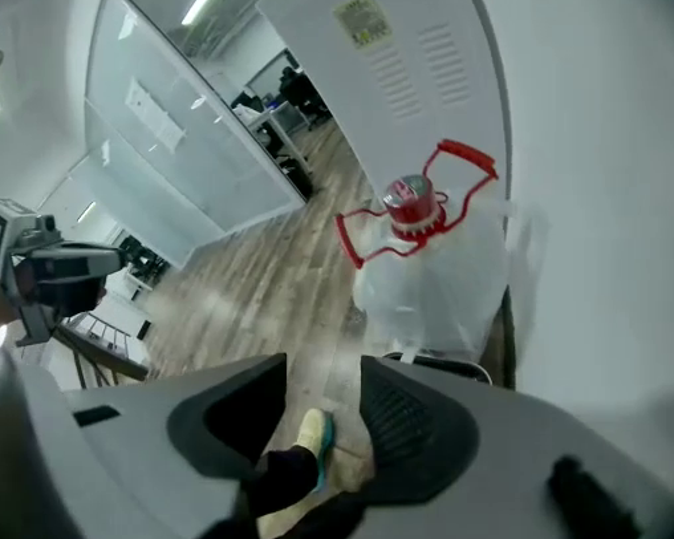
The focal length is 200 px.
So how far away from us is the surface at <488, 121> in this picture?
23 cm
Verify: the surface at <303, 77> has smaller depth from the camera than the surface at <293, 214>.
No
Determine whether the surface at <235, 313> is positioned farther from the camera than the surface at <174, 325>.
No
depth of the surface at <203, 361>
110 cm
